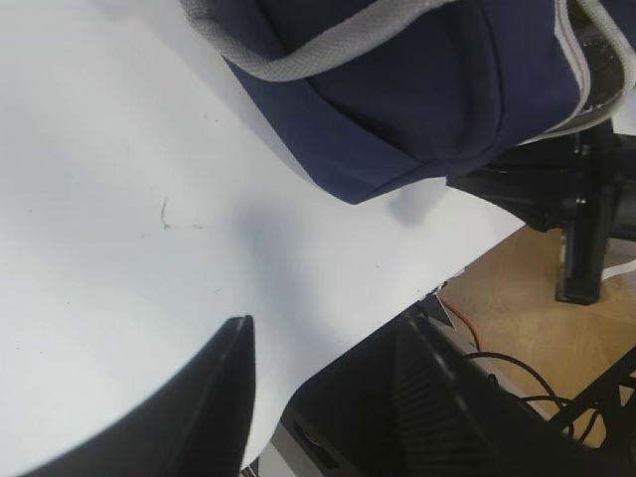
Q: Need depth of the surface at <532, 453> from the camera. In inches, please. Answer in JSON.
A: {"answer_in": 2.6}
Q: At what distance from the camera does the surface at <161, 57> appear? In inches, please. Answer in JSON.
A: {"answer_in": 13.2}
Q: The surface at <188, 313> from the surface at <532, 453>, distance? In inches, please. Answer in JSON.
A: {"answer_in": 11.9}
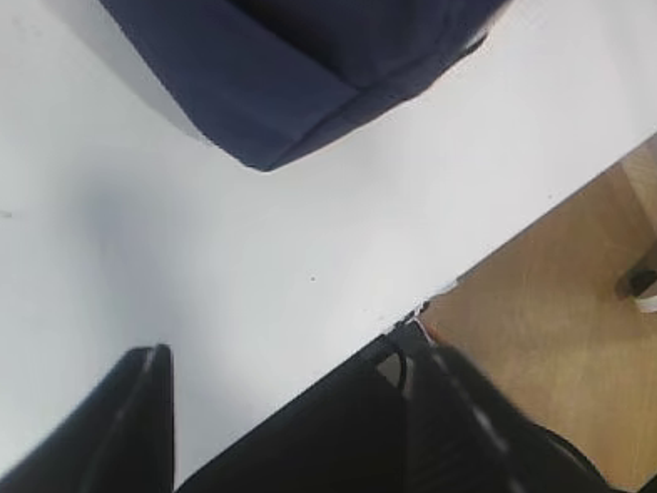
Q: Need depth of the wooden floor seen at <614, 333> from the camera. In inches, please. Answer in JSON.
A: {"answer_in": 55.4}
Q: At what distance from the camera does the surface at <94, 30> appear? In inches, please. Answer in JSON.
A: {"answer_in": 13.2}
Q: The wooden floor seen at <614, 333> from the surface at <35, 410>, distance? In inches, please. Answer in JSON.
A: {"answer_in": 48.2}
